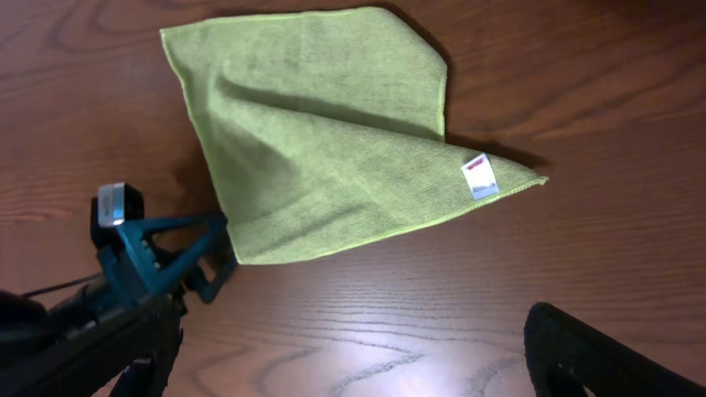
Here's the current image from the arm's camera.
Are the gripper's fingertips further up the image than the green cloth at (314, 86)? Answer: No.
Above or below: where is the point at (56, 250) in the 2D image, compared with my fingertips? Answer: Above.
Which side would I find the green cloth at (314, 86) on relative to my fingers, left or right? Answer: Left.
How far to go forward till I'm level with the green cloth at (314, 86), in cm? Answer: 30.3 cm.
